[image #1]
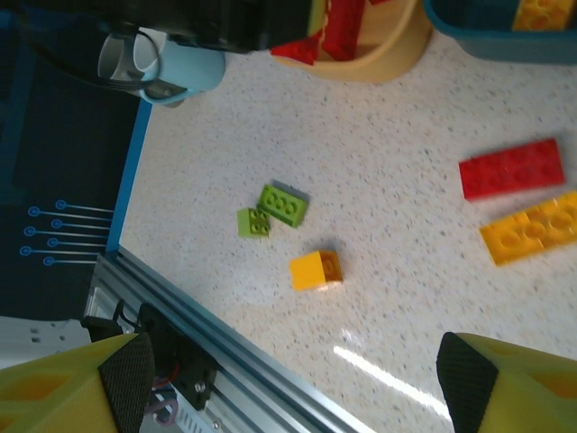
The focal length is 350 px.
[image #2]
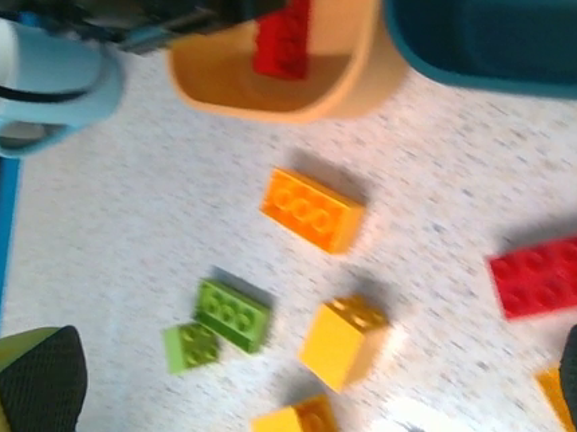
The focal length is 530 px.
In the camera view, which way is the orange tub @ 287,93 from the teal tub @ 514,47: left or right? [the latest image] Left.
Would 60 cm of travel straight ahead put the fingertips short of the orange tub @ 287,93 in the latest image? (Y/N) N.
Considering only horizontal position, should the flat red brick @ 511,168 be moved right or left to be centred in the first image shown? Left.
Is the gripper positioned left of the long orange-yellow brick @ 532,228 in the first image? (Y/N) Y.
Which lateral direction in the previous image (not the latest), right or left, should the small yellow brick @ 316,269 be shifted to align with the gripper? Left.
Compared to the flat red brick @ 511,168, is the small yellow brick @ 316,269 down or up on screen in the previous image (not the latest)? Down.
